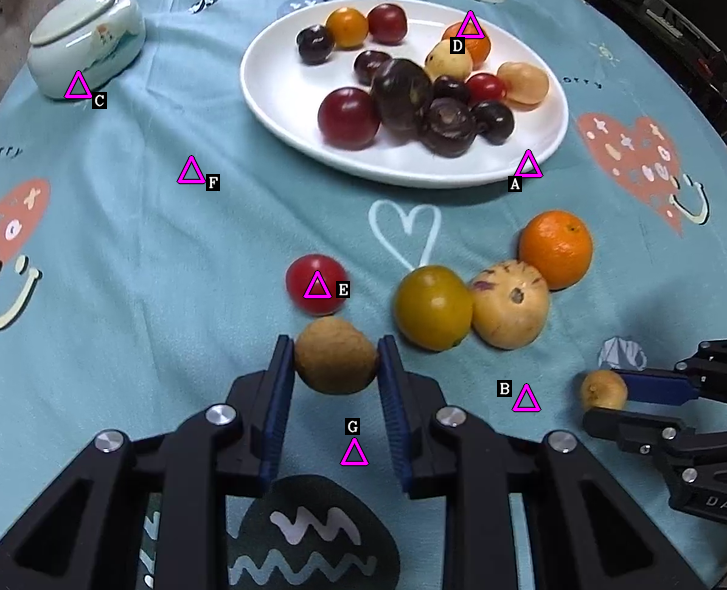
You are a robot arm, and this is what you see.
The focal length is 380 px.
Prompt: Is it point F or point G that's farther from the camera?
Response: point F

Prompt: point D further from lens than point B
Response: yep

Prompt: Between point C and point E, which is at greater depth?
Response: point C

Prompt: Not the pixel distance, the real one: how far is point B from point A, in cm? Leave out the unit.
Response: 13.1

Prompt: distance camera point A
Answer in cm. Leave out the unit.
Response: 19.5

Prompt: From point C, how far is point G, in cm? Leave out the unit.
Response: 37.7

